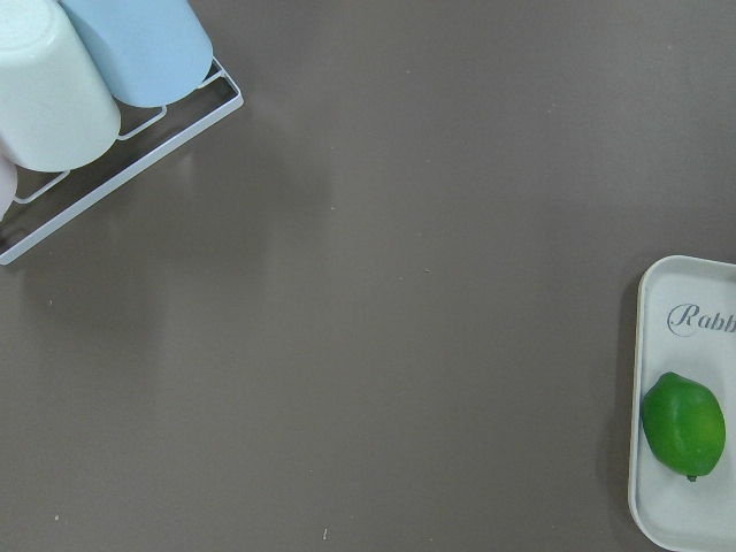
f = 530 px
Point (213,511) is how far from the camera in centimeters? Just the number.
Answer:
37.4
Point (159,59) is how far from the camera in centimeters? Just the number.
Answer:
32.3
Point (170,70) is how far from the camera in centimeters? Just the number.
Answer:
33.2
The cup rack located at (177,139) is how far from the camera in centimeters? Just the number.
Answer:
42.0
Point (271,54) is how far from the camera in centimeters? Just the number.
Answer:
44.9
